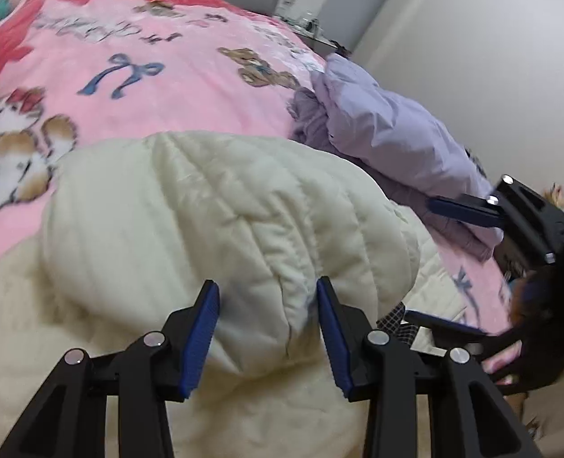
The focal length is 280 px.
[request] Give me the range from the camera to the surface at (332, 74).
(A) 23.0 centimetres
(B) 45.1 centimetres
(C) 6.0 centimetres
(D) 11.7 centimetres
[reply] B
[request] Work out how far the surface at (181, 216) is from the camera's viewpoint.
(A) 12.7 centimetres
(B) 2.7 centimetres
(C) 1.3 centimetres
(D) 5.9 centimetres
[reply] A
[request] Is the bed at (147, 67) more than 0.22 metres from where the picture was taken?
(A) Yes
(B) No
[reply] A
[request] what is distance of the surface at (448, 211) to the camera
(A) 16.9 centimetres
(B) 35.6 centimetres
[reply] A
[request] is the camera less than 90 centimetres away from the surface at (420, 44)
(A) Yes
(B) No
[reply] B
